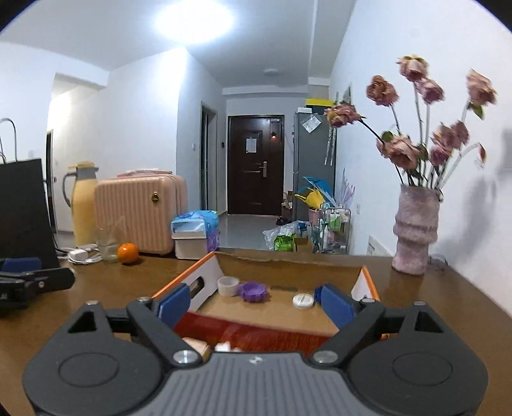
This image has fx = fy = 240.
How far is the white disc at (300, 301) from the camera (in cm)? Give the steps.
True size ≈ 4.5 cm
Edge pixels: (292, 301), (315, 301)
Size in pixels = 315 − 292 = 23 px
Depth = focal length × true size ÷ size in pixels = 240 × 4.5 ÷ 23 = 47.0 cm
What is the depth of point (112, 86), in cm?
255.1
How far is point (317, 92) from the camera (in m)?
3.28
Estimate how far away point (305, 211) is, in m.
3.15
